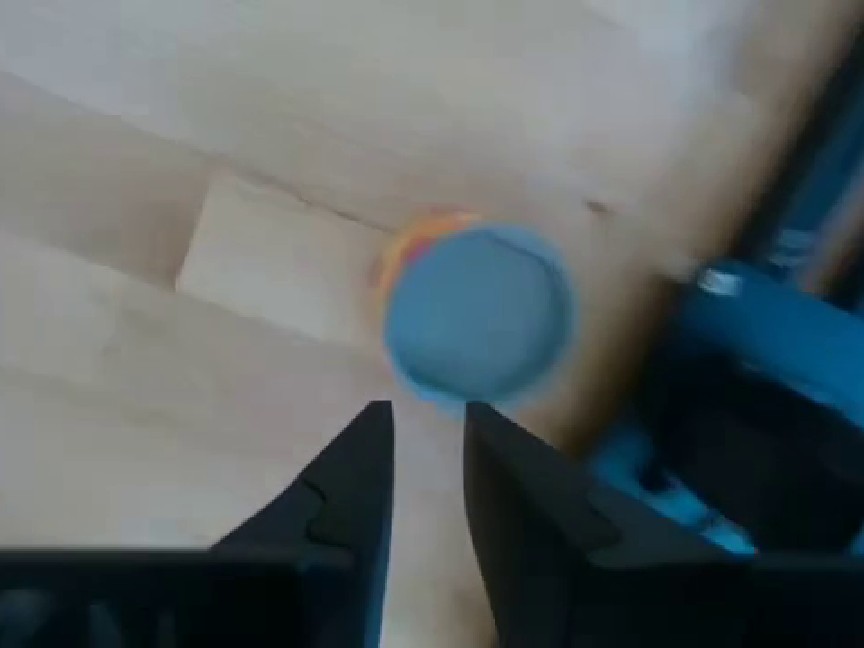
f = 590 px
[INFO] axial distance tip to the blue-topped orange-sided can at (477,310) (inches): 3
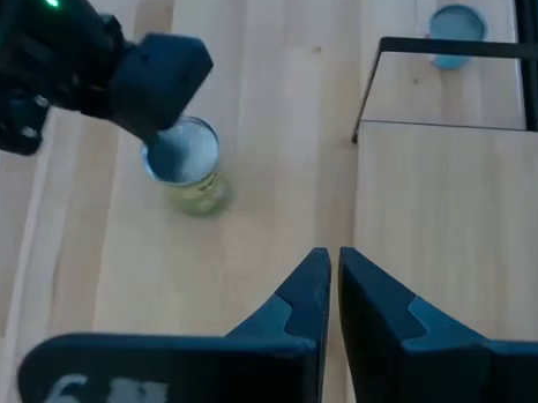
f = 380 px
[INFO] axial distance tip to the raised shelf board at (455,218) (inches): 9
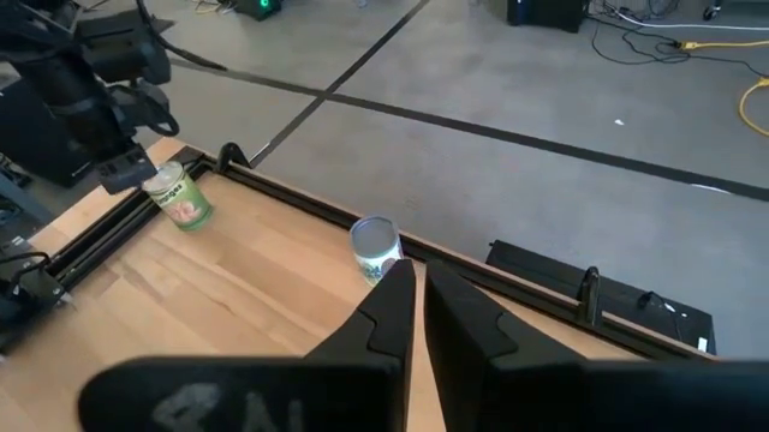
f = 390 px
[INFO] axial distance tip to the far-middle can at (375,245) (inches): 14
